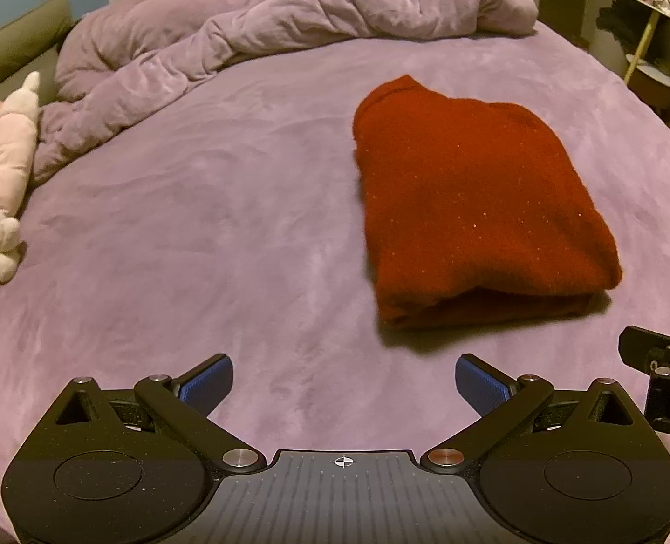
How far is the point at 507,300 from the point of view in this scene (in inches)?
9.68

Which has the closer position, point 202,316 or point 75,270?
point 202,316

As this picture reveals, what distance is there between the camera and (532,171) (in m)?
0.254

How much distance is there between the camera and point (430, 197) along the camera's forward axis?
249 millimetres

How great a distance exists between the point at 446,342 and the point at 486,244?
0.084 meters

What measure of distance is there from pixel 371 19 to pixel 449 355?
80.3 cm

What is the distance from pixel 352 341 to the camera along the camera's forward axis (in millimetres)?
275

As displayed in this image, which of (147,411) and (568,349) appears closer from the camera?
(147,411)

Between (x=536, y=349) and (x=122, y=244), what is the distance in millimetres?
482

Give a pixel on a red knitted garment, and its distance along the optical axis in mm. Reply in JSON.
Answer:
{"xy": [476, 207], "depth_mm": 240}

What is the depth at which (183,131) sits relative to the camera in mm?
565

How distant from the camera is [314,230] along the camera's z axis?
14.18 inches

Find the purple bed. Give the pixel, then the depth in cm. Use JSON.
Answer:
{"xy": [211, 225], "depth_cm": 39.4}

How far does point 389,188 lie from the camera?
275 mm

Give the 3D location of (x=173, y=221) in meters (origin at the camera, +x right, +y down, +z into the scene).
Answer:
(-0.208, -0.065, 0.412)

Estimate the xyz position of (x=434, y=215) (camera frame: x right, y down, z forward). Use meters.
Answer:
(0.072, -0.041, 0.243)

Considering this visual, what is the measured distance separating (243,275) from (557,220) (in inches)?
11.46

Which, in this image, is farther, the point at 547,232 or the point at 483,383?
the point at 547,232

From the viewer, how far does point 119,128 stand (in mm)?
627
